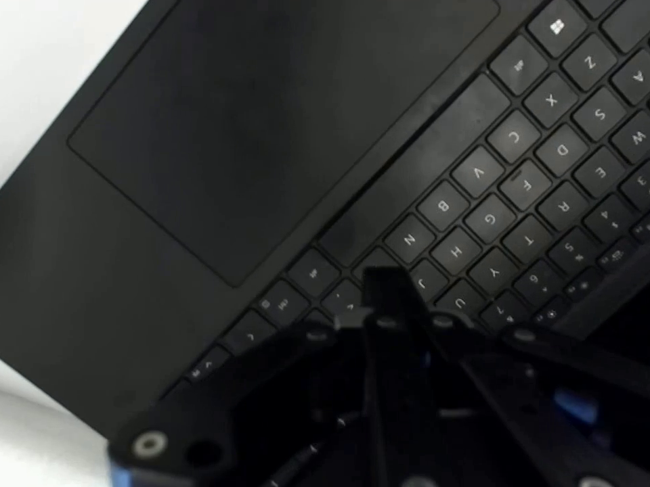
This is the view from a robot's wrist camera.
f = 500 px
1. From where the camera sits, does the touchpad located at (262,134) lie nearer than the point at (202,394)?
No
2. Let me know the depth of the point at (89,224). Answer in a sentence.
From the look of it, the point at (89,224) is 19.7 centimetres from the camera.
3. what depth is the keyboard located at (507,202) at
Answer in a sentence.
The keyboard located at (507,202) lies at roughly 20.9 centimetres from the camera.
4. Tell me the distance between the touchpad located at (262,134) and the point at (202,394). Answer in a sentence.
The touchpad located at (262,134) and the point at (202,394) are 11.9 centimetres apart.
